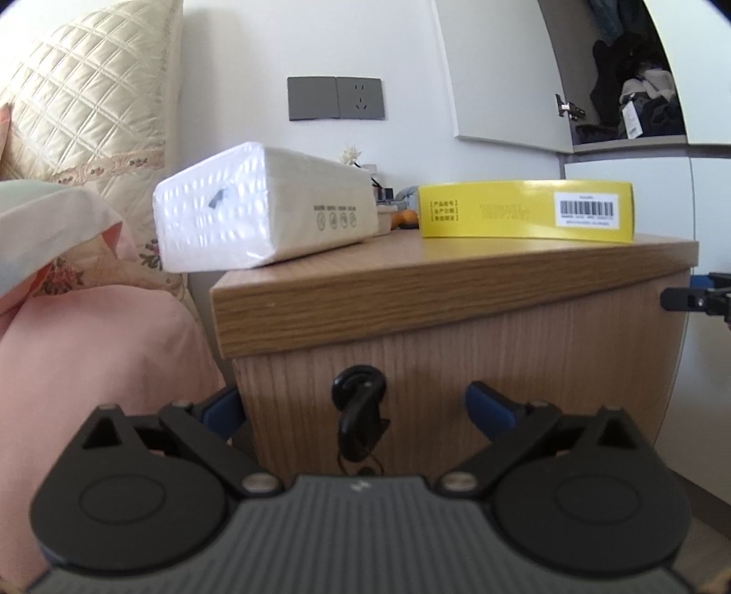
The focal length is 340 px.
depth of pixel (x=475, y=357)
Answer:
~14.9 cm
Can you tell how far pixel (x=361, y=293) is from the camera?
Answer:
~11.8 cm
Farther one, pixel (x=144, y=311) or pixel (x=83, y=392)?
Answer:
pixel (x=144, y=311)
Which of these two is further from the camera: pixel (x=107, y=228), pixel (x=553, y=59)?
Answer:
pixel (x=553, y=59)
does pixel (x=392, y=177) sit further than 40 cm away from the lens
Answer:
yes
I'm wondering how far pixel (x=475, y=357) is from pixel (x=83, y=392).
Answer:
~20.1 cm
